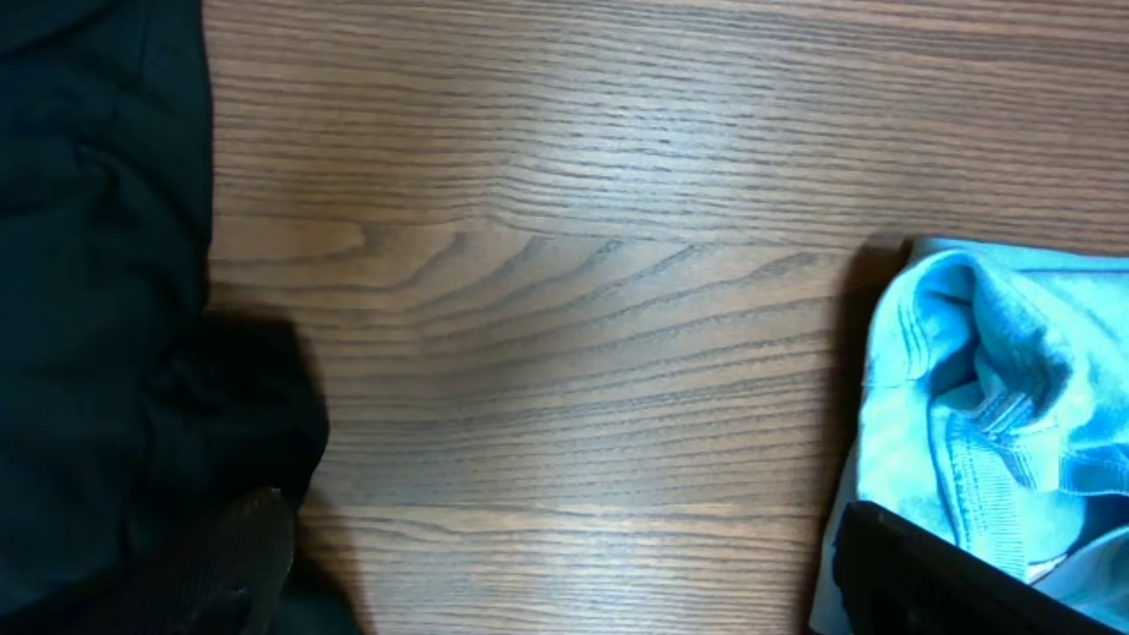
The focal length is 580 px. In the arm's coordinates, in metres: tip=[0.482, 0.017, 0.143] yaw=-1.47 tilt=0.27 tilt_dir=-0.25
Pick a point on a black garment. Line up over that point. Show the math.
Black garment: at (163, 413)
Where the gripper would land: (531, 328)
Error right in the image ≈ -0.132 m
Error up in the image ≈ -0.023 m
Image right, in the arm's axes = (cos(yaw), sin(yaw)) = (cos(-1.47), sin(-1.47)) = (0.101, -0.995)
Image up, in the arm's axes = (-sin(yaw), cos(yaw)) = (0.995, 0.101)
Move = error right * image right + error up * image up = -0.132 * (0.101, -0.995) + (-0.023) * (0.995, 0.101) = (-0.036, 0.129) m
Target = tip + move = (0.482, 0.017) + (-0.036, 0.129) = (0.446, 0.146) m
Distance to move = sqrt((-0.036)^2 + 0.129^2) = 0.134 m
Already lined up (within 0.02 m)? 0.134 >= 0.02, so no
